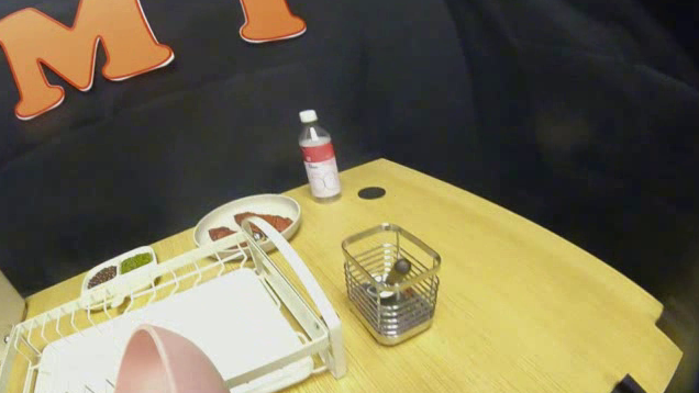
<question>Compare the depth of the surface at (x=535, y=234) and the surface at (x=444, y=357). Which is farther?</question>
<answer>surface at (x=535, y=234)</answer>
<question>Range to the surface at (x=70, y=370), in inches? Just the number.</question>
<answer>11.8</answer>
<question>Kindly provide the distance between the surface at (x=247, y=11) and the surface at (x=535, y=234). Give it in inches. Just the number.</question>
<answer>27.7</answer>
